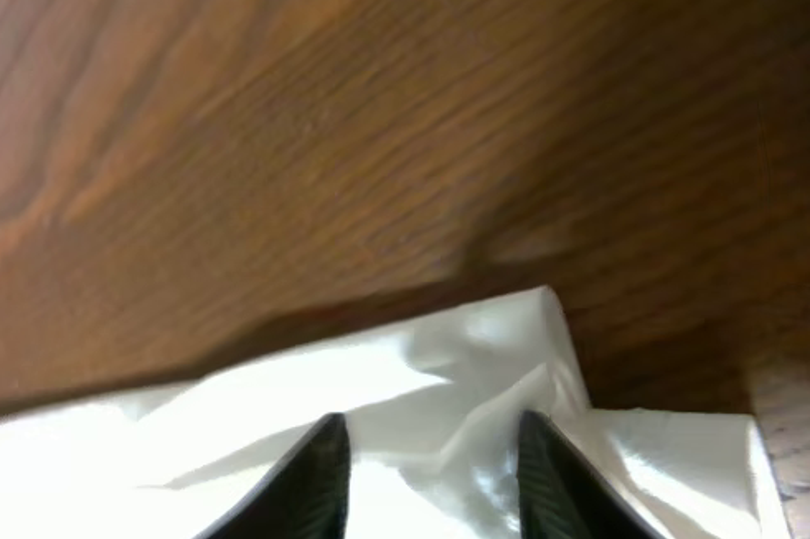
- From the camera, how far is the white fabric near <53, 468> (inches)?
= 8.6
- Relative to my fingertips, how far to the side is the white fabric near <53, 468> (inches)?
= 6.2 to the left
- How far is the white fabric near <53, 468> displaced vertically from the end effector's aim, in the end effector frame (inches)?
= 3.8 down
